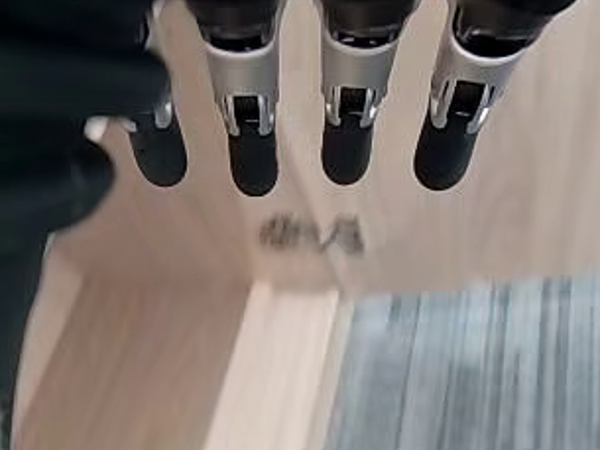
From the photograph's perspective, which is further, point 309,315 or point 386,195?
point 309,315

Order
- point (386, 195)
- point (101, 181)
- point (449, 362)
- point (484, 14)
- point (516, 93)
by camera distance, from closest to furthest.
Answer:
1. point (101, 181)
2. point (484, 14)
3. point (516, 93)
4. point (386, 195)
5. point (449, 362)

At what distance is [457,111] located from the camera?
6.55 inches

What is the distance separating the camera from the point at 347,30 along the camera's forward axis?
15.8cm

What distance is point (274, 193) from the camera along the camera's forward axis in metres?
0.596

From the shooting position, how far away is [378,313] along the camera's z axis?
74.0 cm

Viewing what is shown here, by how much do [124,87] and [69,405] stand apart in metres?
0.701

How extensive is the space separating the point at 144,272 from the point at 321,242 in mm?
214

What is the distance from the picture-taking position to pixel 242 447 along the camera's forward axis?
1.997ft

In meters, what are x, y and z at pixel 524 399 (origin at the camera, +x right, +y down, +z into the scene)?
(0.229, 0.180, 0.640)

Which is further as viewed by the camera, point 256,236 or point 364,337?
point 364,337

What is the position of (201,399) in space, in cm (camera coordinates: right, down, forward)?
(-10.7, 19.0, 64.7)

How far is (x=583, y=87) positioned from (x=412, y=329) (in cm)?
32.1

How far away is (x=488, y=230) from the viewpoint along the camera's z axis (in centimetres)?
62.9

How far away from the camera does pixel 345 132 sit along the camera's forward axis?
195 mm

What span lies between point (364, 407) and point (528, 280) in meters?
0.222

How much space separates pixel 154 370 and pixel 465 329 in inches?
13.99

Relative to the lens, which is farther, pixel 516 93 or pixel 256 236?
pixel 256 236

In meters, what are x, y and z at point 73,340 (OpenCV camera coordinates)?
(-0.284, 0.143, 0.735)

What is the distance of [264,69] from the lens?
0.165 meters

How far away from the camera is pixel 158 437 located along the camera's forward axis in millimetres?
630

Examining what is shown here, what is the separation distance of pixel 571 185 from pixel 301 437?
0.339 m

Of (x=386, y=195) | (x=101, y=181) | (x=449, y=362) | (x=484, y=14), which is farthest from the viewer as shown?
(x=449, y=362)
